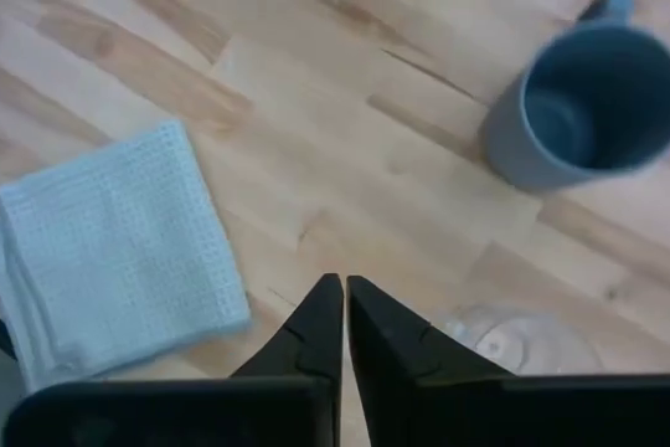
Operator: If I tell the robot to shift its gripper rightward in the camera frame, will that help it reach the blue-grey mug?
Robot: Yes
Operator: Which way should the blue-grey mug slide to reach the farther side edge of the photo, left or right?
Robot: Left
